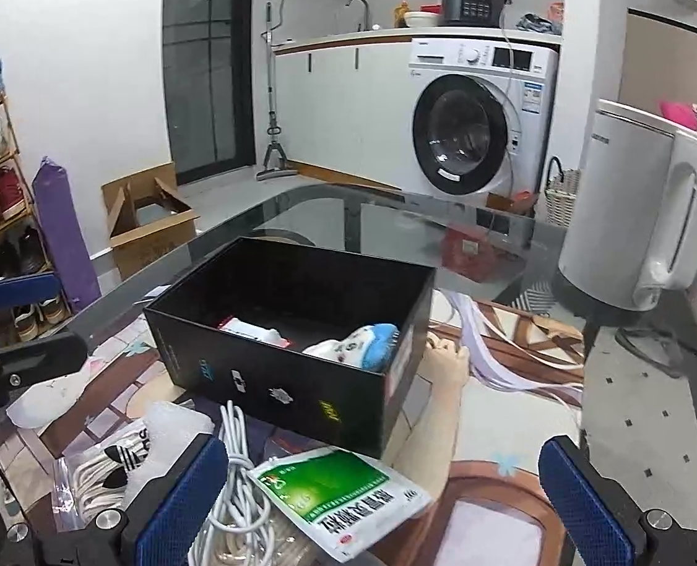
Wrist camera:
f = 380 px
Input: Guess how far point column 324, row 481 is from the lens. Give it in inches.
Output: roughly 6.9 inches
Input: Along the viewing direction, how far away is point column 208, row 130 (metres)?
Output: roughly 2.158 metres
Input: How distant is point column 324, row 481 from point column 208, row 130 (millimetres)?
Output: roughly 2423 millimetres
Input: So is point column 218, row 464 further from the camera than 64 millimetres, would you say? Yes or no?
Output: yes
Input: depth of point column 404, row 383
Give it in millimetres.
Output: roughly 236 millimetres
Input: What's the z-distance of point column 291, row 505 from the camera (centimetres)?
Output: roughly 15.3 centimetres
